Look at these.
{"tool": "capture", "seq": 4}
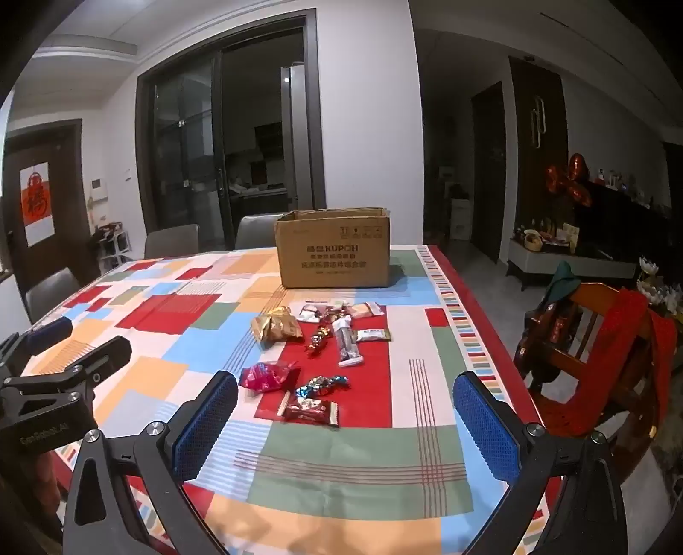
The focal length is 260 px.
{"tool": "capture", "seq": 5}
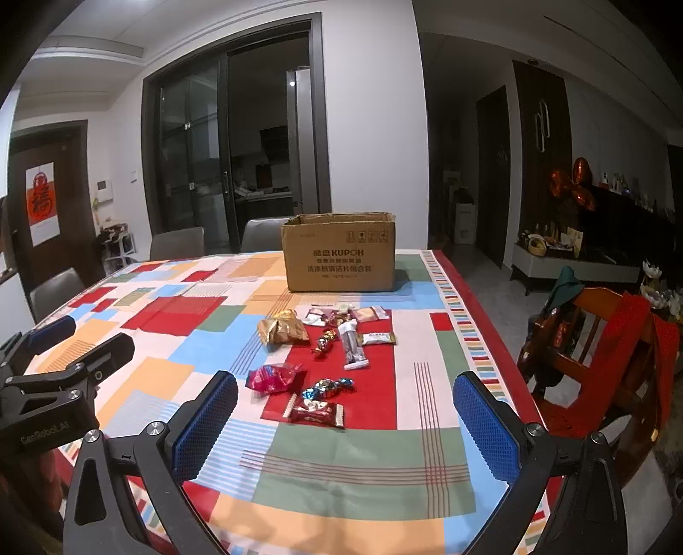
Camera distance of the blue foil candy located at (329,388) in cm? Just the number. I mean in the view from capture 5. 30.3
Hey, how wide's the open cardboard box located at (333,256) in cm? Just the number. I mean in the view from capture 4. 23.1
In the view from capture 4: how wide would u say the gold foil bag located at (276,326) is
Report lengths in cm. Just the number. 5.0
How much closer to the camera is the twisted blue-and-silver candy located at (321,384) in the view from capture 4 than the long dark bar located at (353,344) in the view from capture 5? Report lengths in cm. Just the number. 7.8
